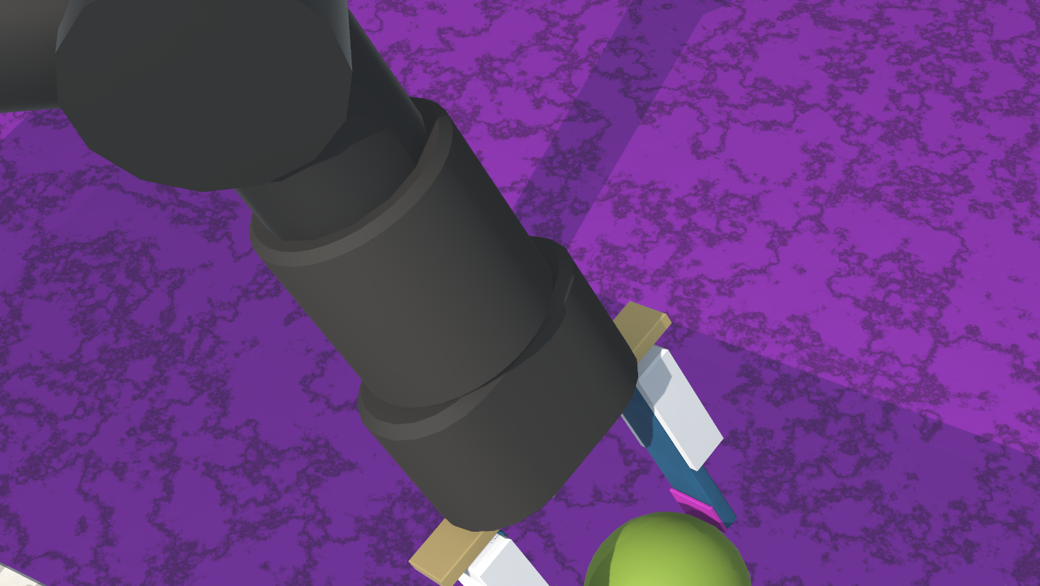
farther of the surface at 520,472 and the surface at 813,397	The surface at 813,397
the surface at 214,196 vs the surface at 102,73 closest	The surface at 102,73
closer one (the surface at 460,322, the surface at 227,327)	The surface at 460,322
distance from camera to the surface at 111,147	15.6 inches
line length the surface at 102,73 to the surface at 813,397	59.3 inches
the surface at 227,327 to the surface at 460,322 dist	58.7 inches
